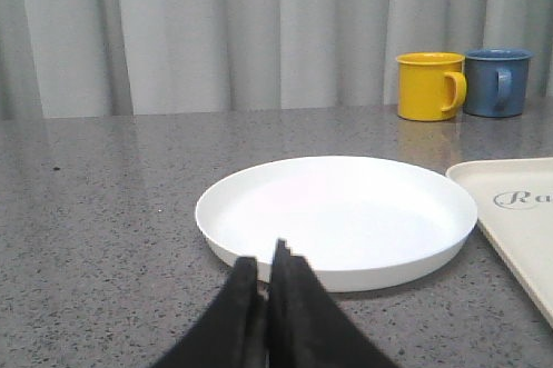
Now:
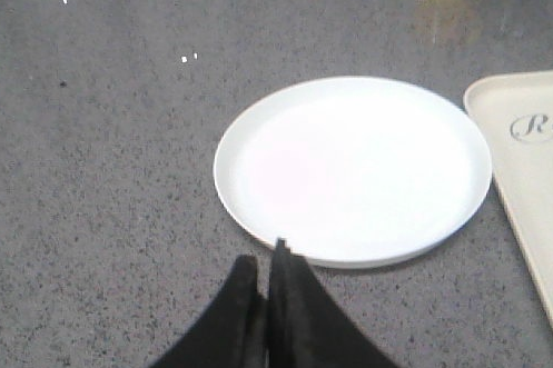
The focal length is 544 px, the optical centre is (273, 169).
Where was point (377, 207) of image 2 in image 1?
[363, 252]
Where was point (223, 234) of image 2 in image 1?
[197, 268]
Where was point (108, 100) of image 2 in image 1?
[97, 179]
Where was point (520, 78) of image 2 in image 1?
[499, 164]
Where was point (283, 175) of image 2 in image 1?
[266, 228]
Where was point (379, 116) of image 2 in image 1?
[365, 190]
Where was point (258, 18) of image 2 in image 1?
[252, 133]
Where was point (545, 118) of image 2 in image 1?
[528, 194]
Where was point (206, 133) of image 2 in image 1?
[191, 201]
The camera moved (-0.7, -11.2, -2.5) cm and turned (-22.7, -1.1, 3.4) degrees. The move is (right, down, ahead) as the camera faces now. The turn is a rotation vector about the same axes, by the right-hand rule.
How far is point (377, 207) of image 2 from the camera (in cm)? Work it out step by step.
Match in image 1: (363, 252)
Lens distortion: small
Corrected for the turn = (363, 252) rotated by (22.7, 1.1, -3.4) degrees = (374, 27)
Disparity in y = 27 - 207 = -180 px
Pixels from centre = 27 - 169 = -142 px
Depth = (focal length * move down - pixels from centre * move ahead) / disparity = (544 * (-11.2) - (-142) * (-2.5)) / (-180) = (-6092.8 - 355) / (-180) = -6447.8 / (-180) = 35.8 cm
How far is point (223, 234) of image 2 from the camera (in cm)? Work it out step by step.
Match in image 1: (197, 268)
Lens distortion: small
Corrected for the turn = (197, 268) rotated by (22.7, 1.1, -3.4) degrees = (207, 54)
Disparity in y = 54 - 234 = -180 px
Pixels from centre = 54 - 169 = -115 px
Depth = (focal length * move down - pixels from centre * move ahead) / disparity = (544 * (-11.2) - (-115) * (-2.5)) / (-180) = (-6092.8 - 287.5) / (-180) = -6380.3 / (-180) = 35.4 cm
